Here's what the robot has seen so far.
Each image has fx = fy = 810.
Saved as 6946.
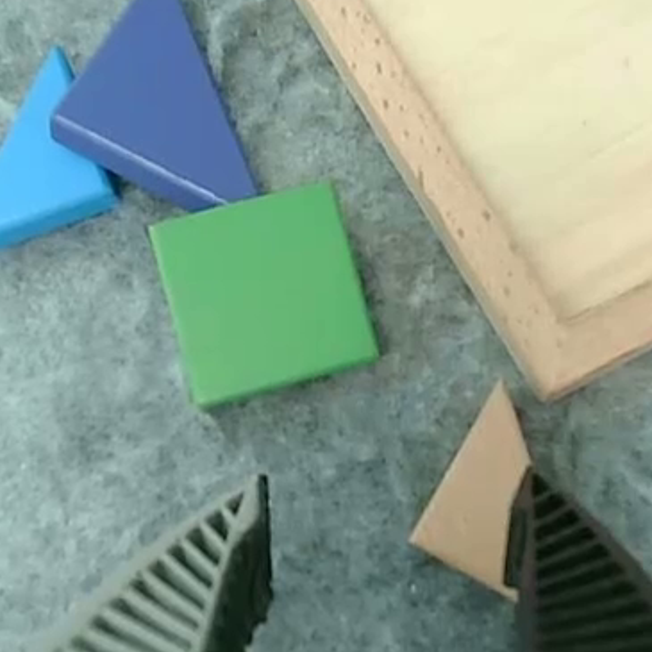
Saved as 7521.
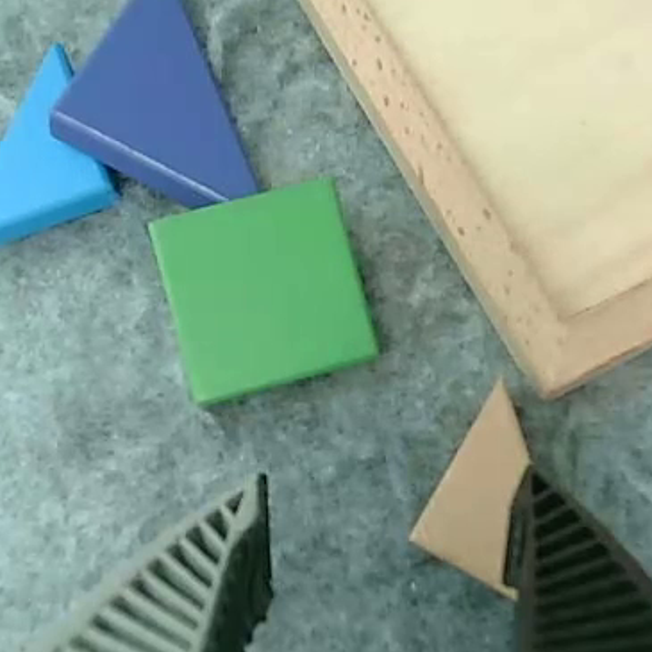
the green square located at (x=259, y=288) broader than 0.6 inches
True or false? true
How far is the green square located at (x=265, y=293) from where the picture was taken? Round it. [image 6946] 5 inches from the camera.
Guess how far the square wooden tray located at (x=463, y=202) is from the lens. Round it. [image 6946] About 6 inches from the camera.
